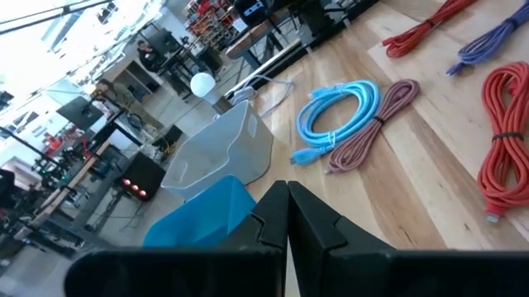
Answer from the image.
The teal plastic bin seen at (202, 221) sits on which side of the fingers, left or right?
left
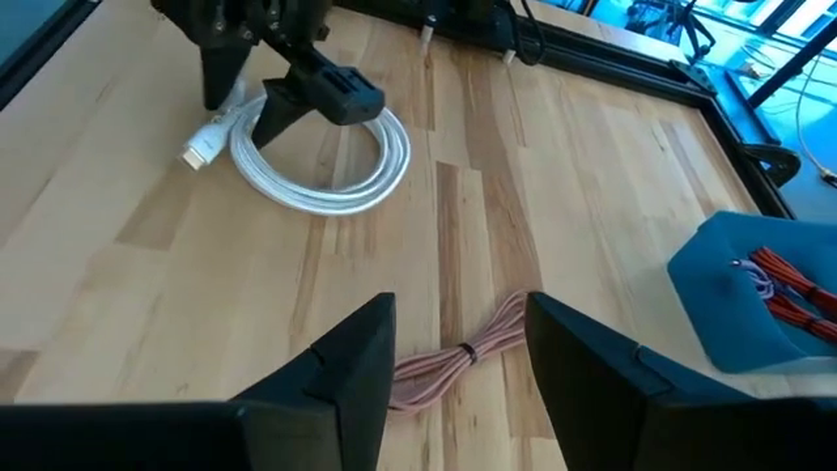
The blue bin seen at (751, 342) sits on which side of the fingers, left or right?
right
